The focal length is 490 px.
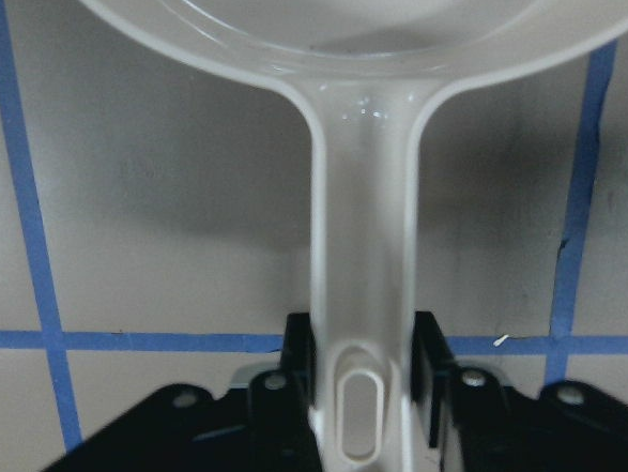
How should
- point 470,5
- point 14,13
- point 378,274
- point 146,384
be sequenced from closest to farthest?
point 378,274 → point 470,5 → point 14,13 → point 146,384

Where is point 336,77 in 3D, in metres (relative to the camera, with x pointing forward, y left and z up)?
(0.150, -0.007, 0.048)

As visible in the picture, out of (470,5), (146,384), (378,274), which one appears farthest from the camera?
(146,384)

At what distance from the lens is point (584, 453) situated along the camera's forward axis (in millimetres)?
90

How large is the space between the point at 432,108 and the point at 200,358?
15.7cm

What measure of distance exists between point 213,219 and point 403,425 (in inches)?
4.68

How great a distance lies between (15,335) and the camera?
0.235 metres

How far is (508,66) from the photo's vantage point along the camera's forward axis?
0.152m

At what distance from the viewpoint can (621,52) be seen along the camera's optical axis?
0.197 metres

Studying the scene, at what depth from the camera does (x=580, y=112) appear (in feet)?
0.664

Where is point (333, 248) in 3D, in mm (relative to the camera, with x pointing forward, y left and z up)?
(151, -6, -4)

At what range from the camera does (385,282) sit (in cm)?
15.0

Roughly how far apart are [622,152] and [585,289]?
61mm

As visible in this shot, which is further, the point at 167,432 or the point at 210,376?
the point at 210,376

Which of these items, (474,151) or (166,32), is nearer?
(166,32)

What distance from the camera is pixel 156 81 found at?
0.206 m

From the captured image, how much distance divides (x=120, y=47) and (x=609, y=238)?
0.222m

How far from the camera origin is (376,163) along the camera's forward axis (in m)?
0.148

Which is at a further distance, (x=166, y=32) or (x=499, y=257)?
(x=499, y=257)

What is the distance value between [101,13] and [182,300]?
12.4cm

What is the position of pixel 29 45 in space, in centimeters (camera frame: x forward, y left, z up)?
(20.5, 11.7, 7.8)

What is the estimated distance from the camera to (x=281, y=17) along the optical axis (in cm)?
17.4

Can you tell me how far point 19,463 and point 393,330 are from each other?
0.721 feet
